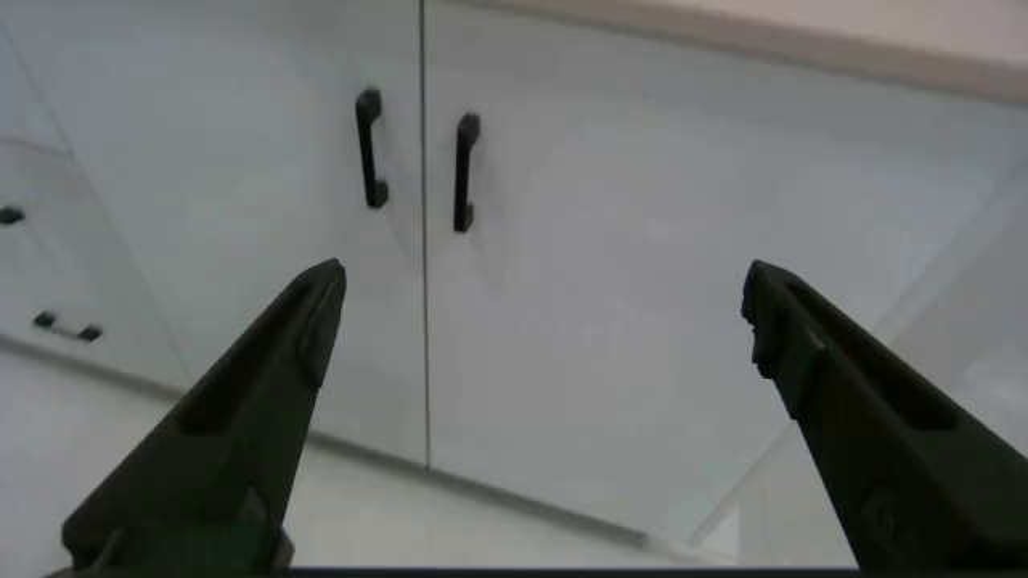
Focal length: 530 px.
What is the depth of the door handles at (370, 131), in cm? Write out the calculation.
Actual size: about 9.8 cm
Endpoints: (367, 89), (377, 207)
Apparent size = sqrt((377 - 367)^2 + (207 - 89)^2) = 118 px
Depth = focal length * actual size / apparent size = 530 * 9.8 / 118 = 44.0 cm
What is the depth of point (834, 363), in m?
0.088
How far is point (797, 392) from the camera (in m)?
0.098
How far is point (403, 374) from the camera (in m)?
0.650
